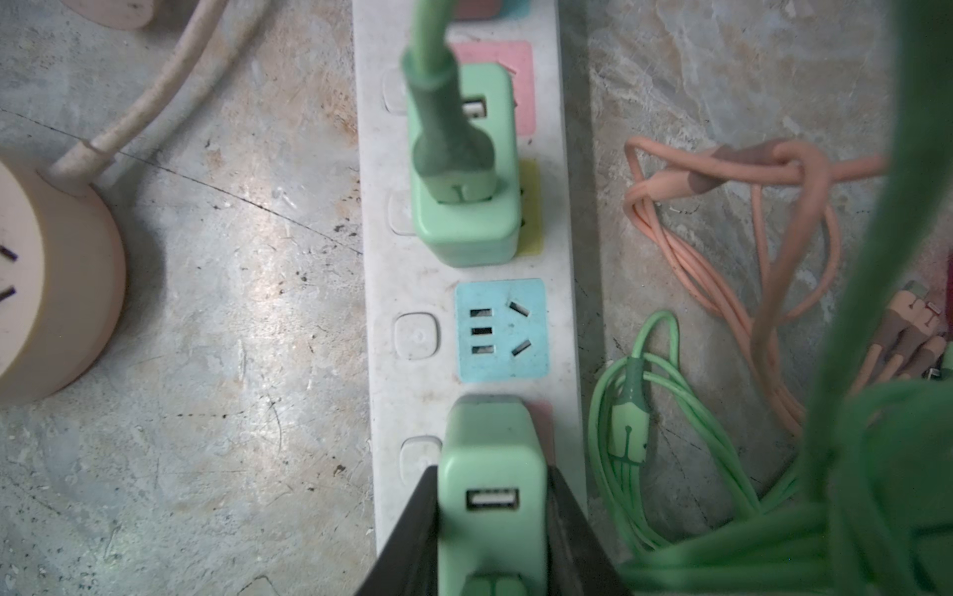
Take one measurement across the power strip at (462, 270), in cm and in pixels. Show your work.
True span: about 7.5 cm
Edges: (365, 275), (572, 265)
Span in pixels = sqrt((572 - 365)^2 + (275 - 265)^2) = 207 px
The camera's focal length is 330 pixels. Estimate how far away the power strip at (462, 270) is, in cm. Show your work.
Distance from the camera = focal length * true span / span in pixels = 330 * 7.5 / 207 = 12.0 cm
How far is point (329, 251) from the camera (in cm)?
15.0
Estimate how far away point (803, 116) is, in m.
0.162
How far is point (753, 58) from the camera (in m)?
0.162
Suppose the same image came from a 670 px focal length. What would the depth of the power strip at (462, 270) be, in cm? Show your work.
Distance from the camera = focal length * true span / span in pixels = 670 * 7.5 / 207 = 24.3 cm
